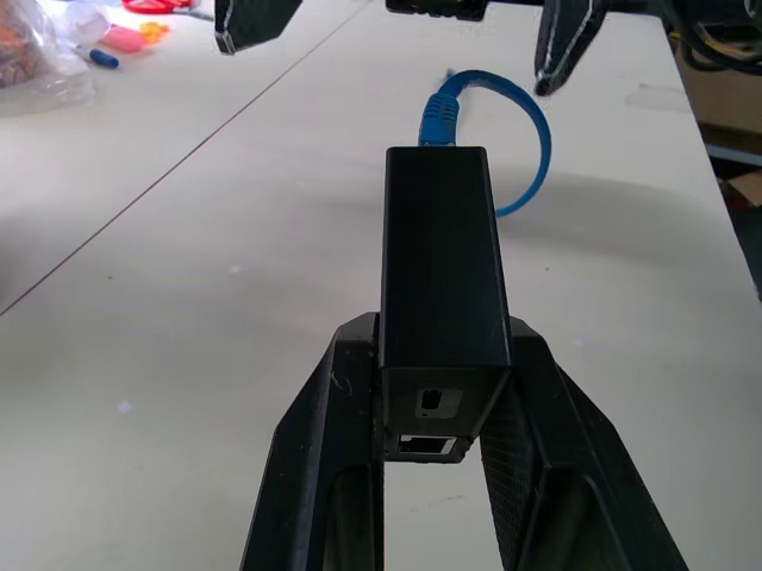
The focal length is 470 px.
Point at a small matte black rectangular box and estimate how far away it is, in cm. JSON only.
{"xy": [443, 336], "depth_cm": 6.7}
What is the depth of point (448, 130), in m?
0.099
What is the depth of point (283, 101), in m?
0.412
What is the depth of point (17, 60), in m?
0.396
